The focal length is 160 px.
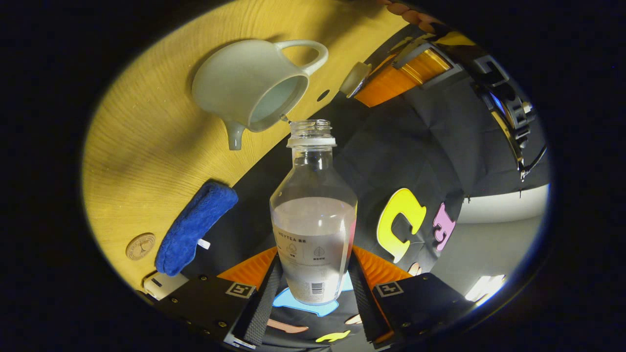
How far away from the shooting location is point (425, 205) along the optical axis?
0.660 meters

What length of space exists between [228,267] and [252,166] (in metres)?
0.381

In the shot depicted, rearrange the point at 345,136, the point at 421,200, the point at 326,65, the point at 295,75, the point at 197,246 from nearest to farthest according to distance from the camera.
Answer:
the point at 295,75, the point at 326,65, the point at 197,246, the point at 345,136, the point at 421,200

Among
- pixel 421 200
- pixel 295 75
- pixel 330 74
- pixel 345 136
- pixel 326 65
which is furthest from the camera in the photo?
pixel 421 200

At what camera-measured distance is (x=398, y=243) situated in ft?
1.786

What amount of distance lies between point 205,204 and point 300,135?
12.36 inches

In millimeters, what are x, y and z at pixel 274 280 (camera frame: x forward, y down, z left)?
(91, 87, 30)

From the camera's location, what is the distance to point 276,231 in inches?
3.98

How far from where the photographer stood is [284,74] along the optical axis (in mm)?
73

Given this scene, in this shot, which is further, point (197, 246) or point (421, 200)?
point (421, 200)

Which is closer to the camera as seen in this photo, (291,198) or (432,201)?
(291,198)

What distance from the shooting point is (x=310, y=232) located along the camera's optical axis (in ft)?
0.284

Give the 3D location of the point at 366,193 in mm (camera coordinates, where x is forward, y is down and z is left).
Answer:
(559, 56, -197)

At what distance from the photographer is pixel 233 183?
0.441 m

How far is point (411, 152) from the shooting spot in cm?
57.1

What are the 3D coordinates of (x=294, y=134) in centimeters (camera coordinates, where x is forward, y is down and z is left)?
(9.9, -3.5, 1.3)

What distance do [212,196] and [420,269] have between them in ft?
3.616

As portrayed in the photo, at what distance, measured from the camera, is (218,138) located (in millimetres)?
210

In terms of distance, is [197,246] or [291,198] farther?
[197,246]

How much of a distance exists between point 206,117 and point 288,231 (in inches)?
7.24

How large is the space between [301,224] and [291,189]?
1.03 inches

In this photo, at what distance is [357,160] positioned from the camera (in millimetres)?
583
